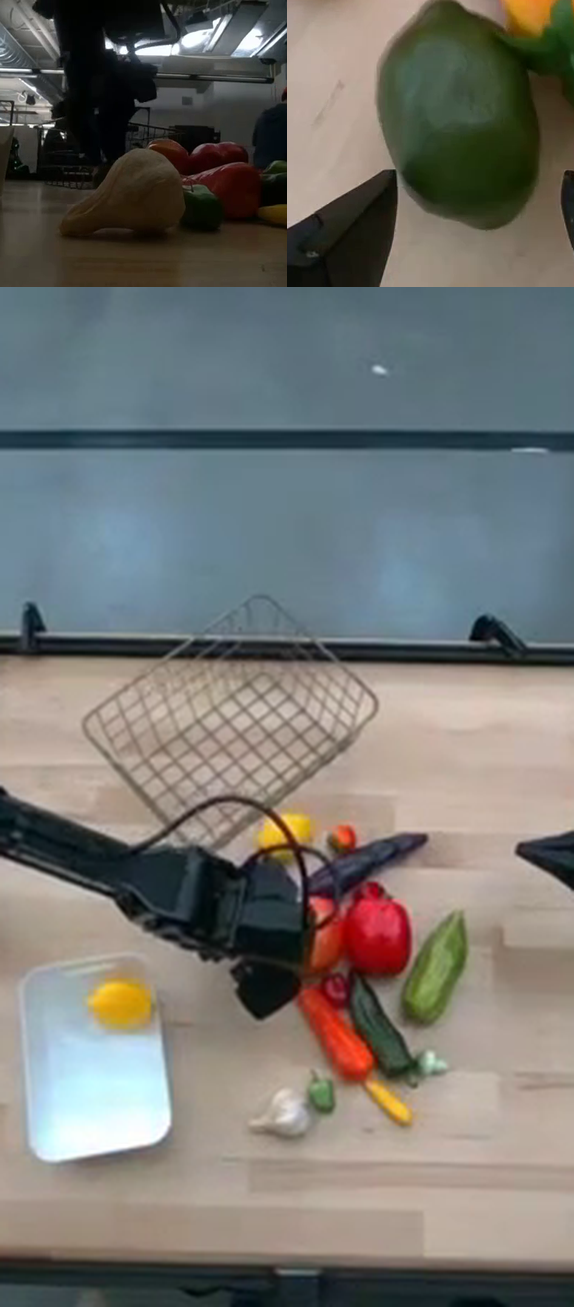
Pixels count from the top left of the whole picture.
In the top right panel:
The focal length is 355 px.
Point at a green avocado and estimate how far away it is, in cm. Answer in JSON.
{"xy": [457, 127], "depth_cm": 9.5}
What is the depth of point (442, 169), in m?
0.099
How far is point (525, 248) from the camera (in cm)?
14.3
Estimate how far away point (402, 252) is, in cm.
14.8
